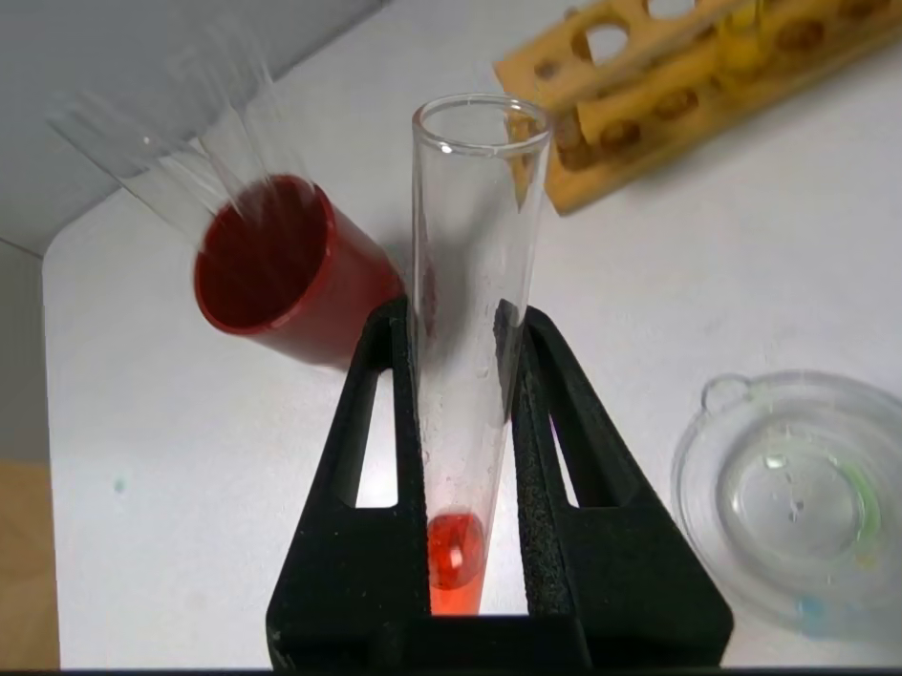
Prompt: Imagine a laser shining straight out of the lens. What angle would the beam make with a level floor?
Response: 62°

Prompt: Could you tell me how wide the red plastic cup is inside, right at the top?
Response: 0.074 m

